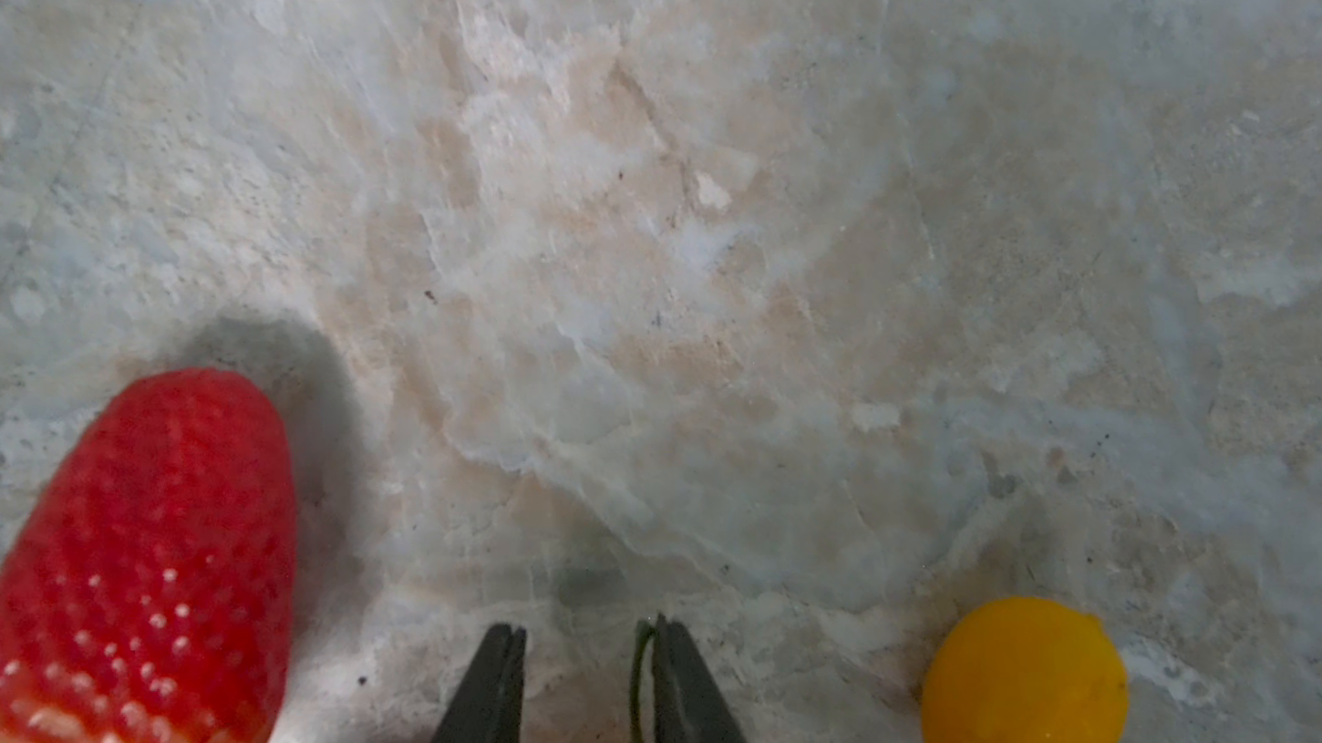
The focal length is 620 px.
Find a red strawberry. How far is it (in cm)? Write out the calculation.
Pixel: (117, 692)
Edge pixels: (9, 555), (282, 695)
Size in the image = sqrt((282 - 9)**2 + (695 - 555)**2) = 307 px
Actual size ~ 3.9 cm
Depth = focal length * actual size / size in the image = 620 * 3.9 / 307 = 7.9 cm
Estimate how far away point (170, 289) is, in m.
0.107
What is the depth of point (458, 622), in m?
0.110
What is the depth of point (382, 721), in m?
0.107
